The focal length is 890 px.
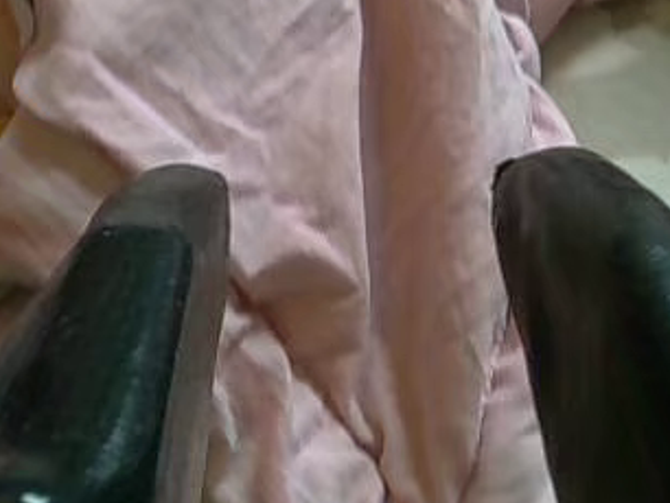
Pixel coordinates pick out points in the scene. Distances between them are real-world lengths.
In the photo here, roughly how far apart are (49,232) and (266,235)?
5.7 centimetres

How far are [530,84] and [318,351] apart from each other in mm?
119

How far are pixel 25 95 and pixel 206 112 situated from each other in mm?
47

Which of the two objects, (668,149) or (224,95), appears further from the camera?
(668,149)

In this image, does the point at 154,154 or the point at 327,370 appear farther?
the point at 327,370

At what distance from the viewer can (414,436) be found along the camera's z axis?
0.258 meters

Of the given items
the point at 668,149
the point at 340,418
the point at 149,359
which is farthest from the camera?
the point at 668,149

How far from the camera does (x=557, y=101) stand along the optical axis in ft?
1.097

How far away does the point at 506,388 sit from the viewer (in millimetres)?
254

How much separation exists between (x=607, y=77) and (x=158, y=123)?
19.4 cm

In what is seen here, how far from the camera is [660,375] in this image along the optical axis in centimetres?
6.3

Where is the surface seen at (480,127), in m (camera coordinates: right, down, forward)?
(0.044, -0.038, 0.263)

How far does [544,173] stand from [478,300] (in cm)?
16.5

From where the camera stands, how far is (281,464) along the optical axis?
25.0 cm

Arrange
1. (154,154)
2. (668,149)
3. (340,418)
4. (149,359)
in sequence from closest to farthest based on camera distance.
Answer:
1. (149,359)
2. (154,154)
3. (340,418)
4. (668,149)

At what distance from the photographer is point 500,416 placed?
0.253 m

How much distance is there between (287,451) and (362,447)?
0.022 metres

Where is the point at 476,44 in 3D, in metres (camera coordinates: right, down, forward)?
(0.044, -0.065, 0.269)

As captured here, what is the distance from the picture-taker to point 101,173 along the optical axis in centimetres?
22.0

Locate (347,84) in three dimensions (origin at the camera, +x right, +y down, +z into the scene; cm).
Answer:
(0.3, -5.1, 26.4)

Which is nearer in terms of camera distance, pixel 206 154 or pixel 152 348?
pixel 152 348

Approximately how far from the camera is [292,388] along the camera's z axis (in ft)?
0.836

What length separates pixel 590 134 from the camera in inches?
12.93
